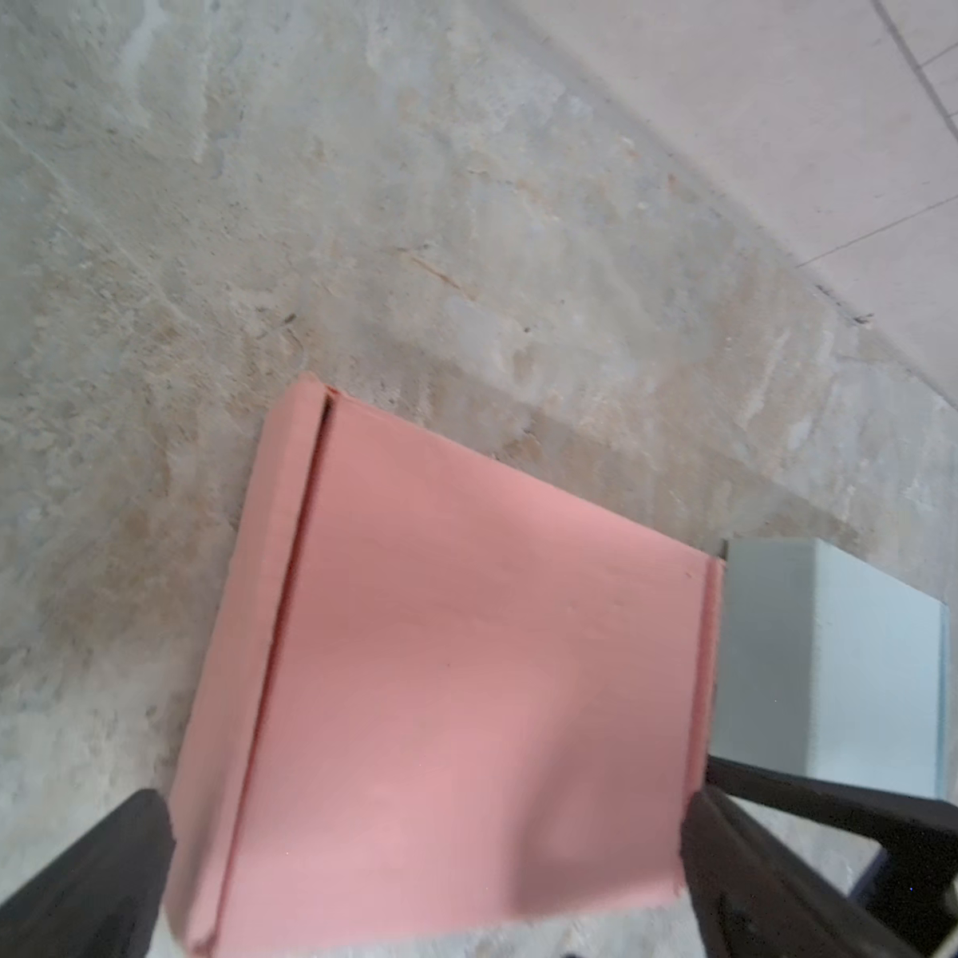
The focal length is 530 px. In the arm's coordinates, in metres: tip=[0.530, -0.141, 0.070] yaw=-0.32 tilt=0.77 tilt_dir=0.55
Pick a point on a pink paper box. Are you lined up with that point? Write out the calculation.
Pink paper box: at (443, 753)
Spot straight below the gripper: (360, 776)
Error right in the picture ≈ 0.021 m
Error up in the picture ≈ 0.001 m
Picture right, in the arm's axes = (cos(yaw), sin(yaw)) = (cos(-0.32), sin(-0.32)) = (0.949, -0.315)
Picture up, in the arm's axes = (-sin(yaw), cos(yaw)) = (0.315, 0.949)
Move = error right × picture right + error up × picture up = 0.021 × (0.949, -0.315) + 0.001 × (0.315, 0.949) = (0.020, -0.006) m
New position = tip + move = (0.530, -0.141) + (0.020, -0.006) = (0.550, -0.147) m
Distance to move = √(0.020² + (-0.006)²) = 0.021 m
Lined up (within 0.02 m)? 0.021 ≥ 0.02, so no
